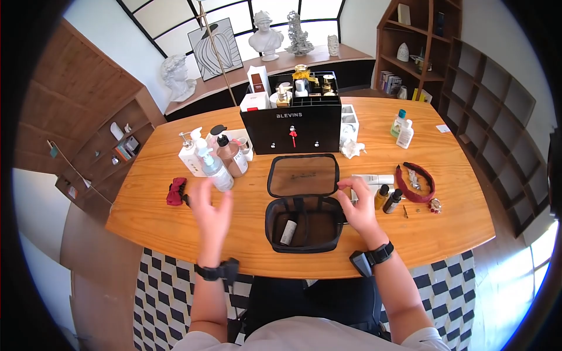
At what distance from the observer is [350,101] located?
0.815 metres

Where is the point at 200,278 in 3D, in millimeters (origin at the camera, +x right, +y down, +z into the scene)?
(-197, 237, 323)

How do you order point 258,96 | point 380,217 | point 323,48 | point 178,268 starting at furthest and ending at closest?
point 323,48
point 178,268
point 258,96
point 380,217

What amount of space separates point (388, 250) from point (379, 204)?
0.528ft

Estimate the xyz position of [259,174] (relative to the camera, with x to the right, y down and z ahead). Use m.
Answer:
(-0.098, 0.002, 0.622)

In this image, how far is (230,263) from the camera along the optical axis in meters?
0.354

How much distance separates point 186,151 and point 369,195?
1.890 ft

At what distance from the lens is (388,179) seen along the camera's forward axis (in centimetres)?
48.4

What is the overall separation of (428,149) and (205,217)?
2.658 feet

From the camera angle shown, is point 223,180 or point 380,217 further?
point 223,180

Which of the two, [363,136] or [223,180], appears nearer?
[223,180]

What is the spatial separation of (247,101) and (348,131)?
0.341 meters

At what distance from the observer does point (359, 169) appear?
556mm

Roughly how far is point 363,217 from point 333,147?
0.996ft

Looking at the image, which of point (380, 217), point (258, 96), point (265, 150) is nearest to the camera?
point (380, 217)

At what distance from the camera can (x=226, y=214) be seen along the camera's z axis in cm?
36.0

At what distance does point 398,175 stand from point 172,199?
783 millimetres

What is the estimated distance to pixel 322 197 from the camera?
1.389 feet

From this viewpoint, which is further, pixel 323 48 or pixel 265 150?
pixel 323 48

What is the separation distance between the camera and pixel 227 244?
476 millimetres

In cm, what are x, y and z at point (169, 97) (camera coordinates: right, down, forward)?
(-139.5, -91.0, 164.6)

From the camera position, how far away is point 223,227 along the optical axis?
353 millimetres

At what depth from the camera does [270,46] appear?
6.300 feet
